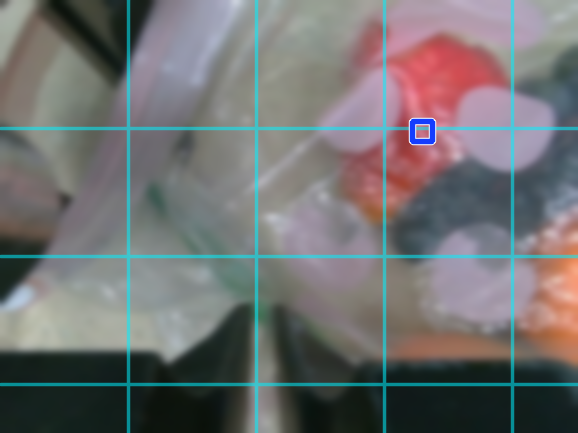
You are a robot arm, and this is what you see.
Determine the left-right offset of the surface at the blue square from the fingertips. That's 0.053 meters to the right.
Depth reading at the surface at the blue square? I'd estimate 0.138 meters.
